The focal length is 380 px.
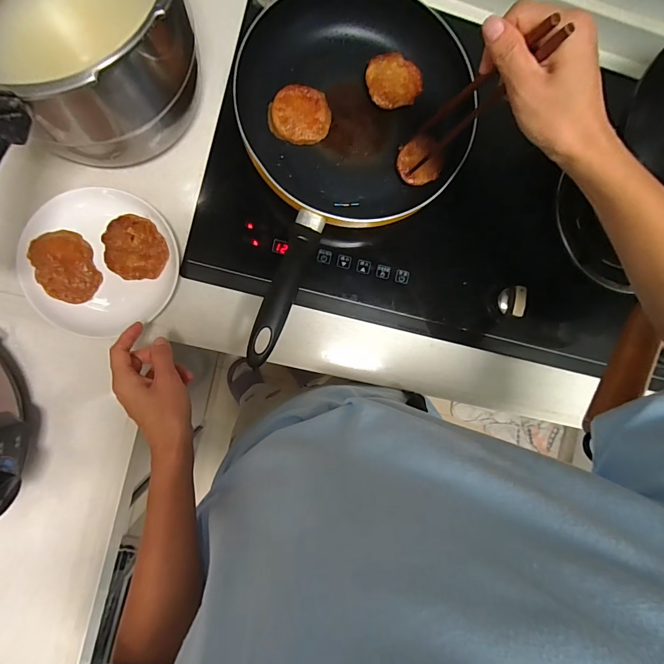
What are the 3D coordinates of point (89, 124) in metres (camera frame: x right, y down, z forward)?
(-0.252, -0.216, 0.394)

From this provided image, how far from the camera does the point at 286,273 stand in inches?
16.16

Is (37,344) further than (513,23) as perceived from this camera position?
Yes

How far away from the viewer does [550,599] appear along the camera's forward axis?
0.516ft

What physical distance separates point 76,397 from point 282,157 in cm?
39.2

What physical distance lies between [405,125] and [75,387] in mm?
527

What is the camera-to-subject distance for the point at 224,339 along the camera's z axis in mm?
490

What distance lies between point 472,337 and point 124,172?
1.841 ft

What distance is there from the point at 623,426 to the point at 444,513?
14.7 centimetres

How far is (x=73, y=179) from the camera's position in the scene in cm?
46.1

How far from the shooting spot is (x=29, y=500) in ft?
1.476

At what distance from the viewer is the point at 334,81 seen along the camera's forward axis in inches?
19.16

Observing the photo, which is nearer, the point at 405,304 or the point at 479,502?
the point at 479,502

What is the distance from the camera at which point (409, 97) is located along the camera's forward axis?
48.4 cm

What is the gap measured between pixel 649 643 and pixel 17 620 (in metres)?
0.619

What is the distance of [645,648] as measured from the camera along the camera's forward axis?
13.5 cm

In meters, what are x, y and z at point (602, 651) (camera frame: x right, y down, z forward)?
(0.097, 0.115, 0.136)

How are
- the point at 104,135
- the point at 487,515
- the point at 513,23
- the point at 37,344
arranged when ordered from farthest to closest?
the point at 37,344 → the point at 104,135 → the point at 513,23 → the point at 487,515

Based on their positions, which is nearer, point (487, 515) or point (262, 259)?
point (487, 515)

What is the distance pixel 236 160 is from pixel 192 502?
397mm

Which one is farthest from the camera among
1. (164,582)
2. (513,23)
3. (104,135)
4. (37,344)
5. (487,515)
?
(37,344)

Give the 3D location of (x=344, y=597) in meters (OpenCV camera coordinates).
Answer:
(0.006, 0.130, 0.185)

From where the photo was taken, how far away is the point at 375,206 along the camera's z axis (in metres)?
0.490
